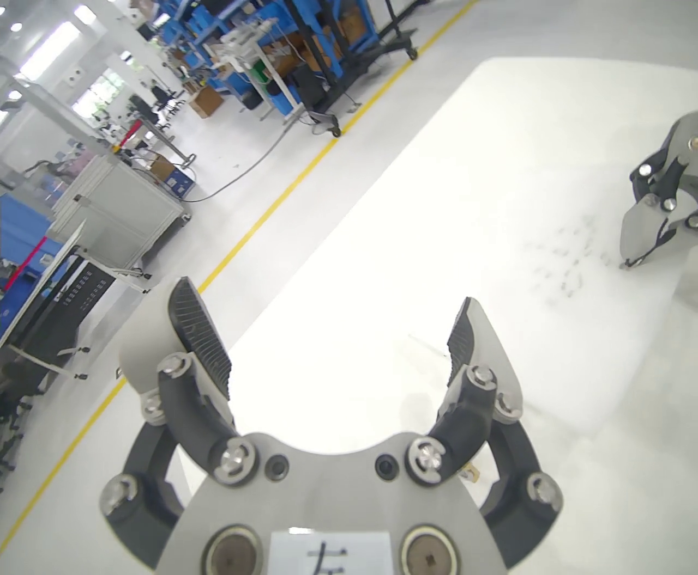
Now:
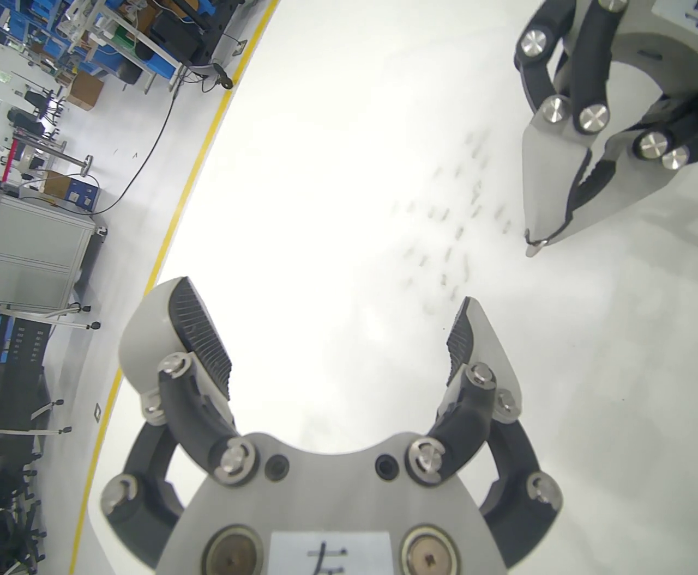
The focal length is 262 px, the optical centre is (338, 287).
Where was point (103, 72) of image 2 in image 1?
[227, 92]
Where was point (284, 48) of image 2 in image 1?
[452, 130]
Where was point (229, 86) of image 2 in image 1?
[337, 135]
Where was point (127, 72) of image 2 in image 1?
[250, 98]
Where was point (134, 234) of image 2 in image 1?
[214, 227]
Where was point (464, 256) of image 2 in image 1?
[575, 278]
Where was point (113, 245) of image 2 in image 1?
[192, 231]
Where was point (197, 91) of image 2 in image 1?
[307, 131]
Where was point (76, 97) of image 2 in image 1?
[198, 104]
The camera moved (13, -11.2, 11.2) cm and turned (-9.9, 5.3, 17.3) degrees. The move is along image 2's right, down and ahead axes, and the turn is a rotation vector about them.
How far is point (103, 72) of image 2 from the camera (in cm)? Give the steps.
Same point in image 1: (227, 92)
Lens distortion: too large to triangulate
Depth ~ 394.8 cm
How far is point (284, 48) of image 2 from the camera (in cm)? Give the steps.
Same point in image 1: (452, 130)
Lens distortion: too large to triangulate
Depth ~ 31.1 cm
